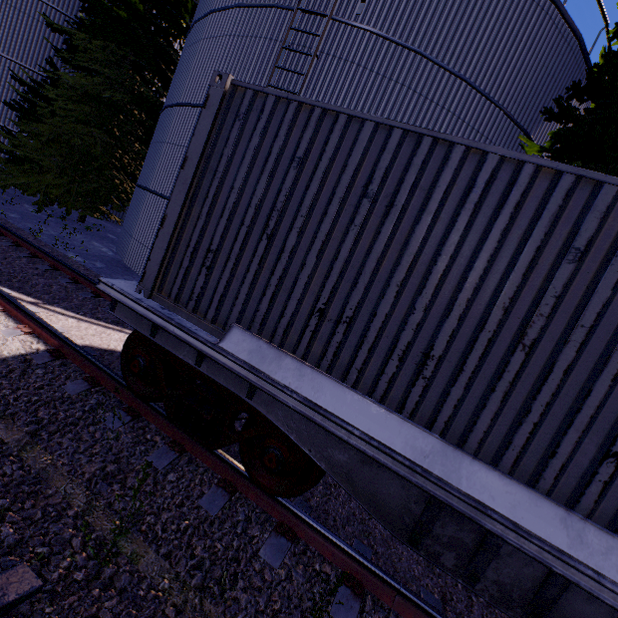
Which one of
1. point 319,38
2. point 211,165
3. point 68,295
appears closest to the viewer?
point 211,165

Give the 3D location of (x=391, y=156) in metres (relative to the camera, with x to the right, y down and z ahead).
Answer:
(0.75, -1.38, 2.88)

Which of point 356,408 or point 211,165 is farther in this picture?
point 211,165

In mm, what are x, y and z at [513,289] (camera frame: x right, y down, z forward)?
(1646, -157, 2548)

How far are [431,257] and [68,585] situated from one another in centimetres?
368

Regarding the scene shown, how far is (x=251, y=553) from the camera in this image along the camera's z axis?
299cm

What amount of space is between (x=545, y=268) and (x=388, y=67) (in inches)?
339

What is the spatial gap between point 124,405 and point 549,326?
15.4 feet

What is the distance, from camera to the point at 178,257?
3731 millimetres

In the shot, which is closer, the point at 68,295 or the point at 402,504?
the point at 402,504

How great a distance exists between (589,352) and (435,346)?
3.59ft

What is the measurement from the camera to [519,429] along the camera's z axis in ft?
8.30

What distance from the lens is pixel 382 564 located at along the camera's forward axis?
11.2 feet

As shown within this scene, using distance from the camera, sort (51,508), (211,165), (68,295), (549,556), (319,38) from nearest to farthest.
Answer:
1. (549,556)
2. (51,508)
3. (211,165)
4. (68,295)
5. (319,38)

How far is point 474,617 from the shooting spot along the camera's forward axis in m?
3.28

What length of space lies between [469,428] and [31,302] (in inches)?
277

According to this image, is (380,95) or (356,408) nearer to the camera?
(356,408)

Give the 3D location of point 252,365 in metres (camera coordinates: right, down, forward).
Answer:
(-0.55, 0.55, 3.14)

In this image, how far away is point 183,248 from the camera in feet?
12.2

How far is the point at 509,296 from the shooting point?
2557 millimetres

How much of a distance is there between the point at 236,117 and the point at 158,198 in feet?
29.0

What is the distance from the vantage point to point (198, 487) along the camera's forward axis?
3414mm

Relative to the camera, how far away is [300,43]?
8.78 m
